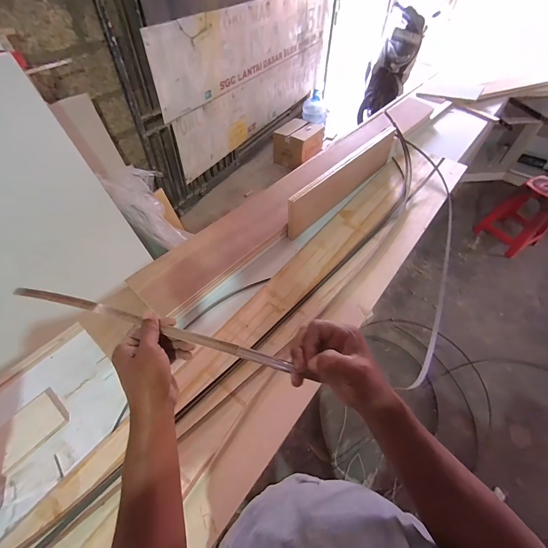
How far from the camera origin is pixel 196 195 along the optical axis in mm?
2548

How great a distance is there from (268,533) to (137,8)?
90.82 inches

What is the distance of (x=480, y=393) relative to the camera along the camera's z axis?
146.6 centimetres

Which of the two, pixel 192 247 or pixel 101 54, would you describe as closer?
pixel 192 247

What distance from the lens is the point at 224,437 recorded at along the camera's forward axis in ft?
2.111

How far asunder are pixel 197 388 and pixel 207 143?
222.8cm

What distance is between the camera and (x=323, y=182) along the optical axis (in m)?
1.038

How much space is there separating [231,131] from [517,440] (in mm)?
2920

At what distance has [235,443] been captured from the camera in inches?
25.04

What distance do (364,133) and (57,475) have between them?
5.669 ft

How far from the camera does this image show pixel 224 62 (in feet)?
7.375

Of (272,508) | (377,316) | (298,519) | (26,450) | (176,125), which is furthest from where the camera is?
(176,125)

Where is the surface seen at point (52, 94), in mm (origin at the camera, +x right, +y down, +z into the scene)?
(-1166, -946, 1469)

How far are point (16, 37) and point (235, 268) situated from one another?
1.577m

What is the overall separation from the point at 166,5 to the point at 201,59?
350 mm

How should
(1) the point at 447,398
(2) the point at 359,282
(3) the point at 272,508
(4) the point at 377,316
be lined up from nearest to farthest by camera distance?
(3) the point at 272,508, (2) the point at 359,282, (1) the point at 447,398, (4) the point at 377,316

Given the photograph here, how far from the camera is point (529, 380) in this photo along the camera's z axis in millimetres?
1549

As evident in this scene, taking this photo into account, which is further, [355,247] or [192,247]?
[355,247]

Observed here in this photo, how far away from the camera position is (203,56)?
201.8 centimetres

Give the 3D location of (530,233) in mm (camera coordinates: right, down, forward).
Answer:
(1874, -295, 2043)

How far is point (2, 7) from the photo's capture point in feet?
3.979

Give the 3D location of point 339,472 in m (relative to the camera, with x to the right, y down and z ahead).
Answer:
(0.295, 0.900, 1.266)

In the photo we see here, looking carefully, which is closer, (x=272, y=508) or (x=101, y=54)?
(x=272, y=508)
